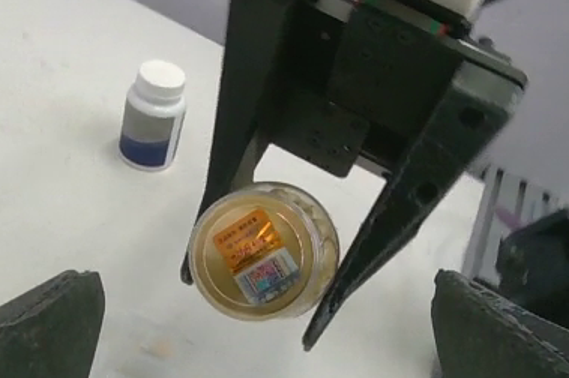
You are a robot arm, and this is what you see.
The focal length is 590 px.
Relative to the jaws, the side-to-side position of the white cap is 9 centimeters left.
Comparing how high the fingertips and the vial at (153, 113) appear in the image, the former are lower.
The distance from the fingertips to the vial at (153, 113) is 35 centimeters.
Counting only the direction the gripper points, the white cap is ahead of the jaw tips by 30 centimeters.
